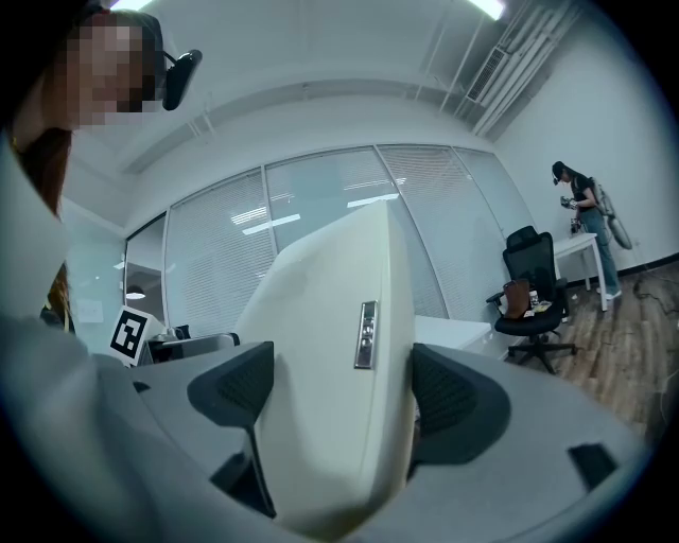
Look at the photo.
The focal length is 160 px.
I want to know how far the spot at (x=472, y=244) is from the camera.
118.3 cm
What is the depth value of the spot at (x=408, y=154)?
136.5 cm
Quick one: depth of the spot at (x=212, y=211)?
113.2 cm
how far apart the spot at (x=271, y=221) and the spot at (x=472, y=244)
171.3 cm
